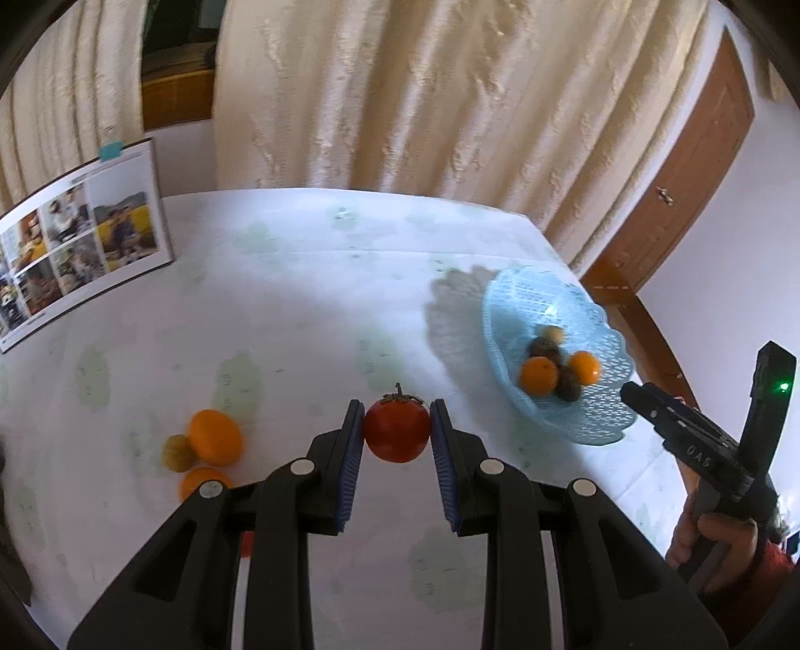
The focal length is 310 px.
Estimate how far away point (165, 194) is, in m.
0.509
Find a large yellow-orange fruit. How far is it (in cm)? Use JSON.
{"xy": [215, 436], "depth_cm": 16.8}
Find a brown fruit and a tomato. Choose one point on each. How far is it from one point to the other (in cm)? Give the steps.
Brown fruit: at (179, 457), depth ≈ 15.6 cm
Tomato: at (398, 420), depth ≈ 11.4 cm
Offset across the image ≈ 15.6 cm
Depth offset = 15.6 - 11.4 = 4.2 cm
Distance = √(offset across the image² + depth offset²) = √(15.6² + 4.2²) = 16.2 cm
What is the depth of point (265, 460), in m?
0.193
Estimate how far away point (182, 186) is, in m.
0.519
